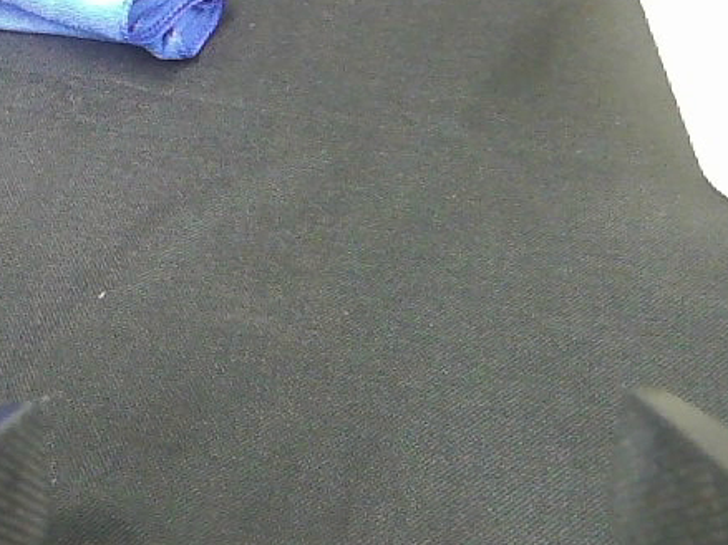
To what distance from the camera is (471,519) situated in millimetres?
341

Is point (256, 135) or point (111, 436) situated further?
point (256, 135)

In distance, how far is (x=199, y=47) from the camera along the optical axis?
1.549ft

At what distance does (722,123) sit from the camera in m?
0.45

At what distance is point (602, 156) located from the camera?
43.8 cm

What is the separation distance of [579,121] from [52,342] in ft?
0.96

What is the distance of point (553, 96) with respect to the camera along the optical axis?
0.46 meters

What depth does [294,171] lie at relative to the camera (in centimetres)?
42.9

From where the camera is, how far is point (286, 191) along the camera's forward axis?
0.42m

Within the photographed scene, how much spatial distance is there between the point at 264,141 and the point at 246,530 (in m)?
0.20

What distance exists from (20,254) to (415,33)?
0.824 feet

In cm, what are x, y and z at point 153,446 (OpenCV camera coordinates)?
(-8.9, 7.4, 35.2)

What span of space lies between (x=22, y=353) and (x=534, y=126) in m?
0.28

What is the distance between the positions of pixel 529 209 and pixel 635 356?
0.09 metres

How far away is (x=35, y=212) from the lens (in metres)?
0.41

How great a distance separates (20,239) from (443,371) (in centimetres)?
21.6

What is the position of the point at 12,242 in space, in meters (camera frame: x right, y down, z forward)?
(-0.173, -0.015, 0.402)

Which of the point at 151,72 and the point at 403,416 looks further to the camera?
the point at 151,72

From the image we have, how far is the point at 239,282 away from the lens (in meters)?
0.40

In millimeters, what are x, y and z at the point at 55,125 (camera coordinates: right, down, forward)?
(-168, -80, 442)
